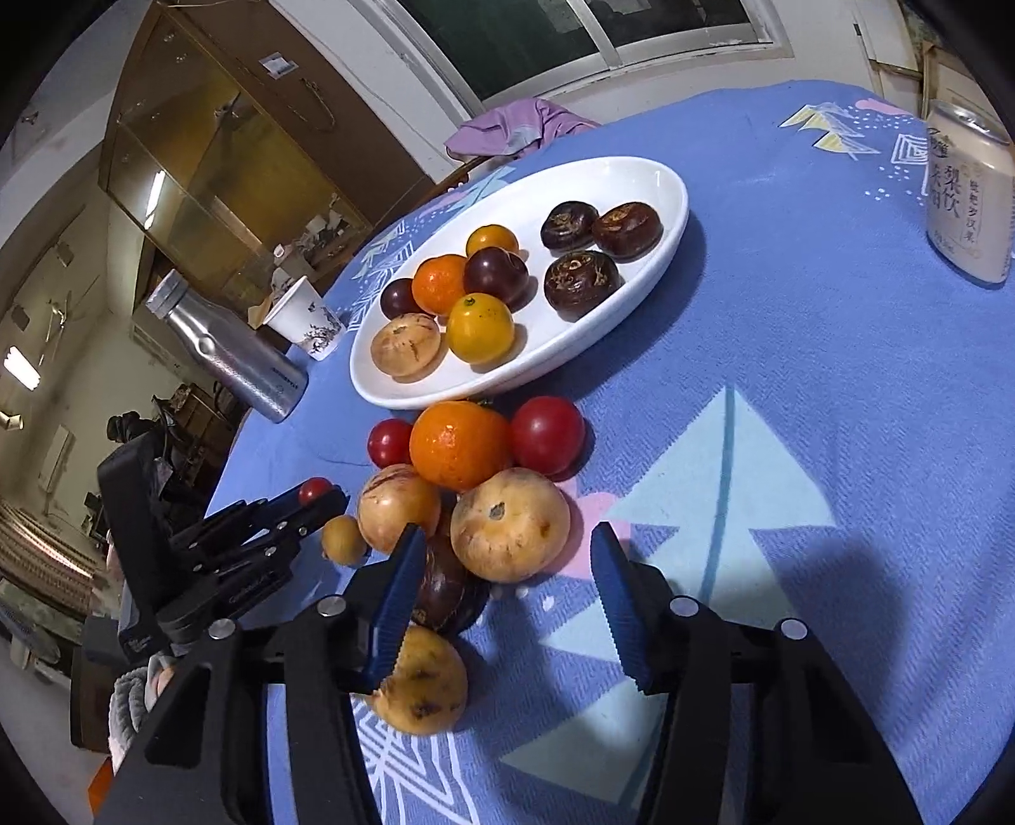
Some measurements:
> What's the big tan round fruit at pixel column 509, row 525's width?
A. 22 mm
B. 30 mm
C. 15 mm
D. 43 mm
D.
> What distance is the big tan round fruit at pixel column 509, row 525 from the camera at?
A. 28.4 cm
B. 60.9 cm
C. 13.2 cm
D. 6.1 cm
C.
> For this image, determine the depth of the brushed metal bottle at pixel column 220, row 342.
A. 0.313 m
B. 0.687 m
A.
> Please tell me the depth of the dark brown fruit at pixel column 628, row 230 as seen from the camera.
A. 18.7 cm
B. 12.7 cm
A.
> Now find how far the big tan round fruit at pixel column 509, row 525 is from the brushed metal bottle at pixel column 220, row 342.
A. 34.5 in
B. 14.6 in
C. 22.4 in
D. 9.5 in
B.
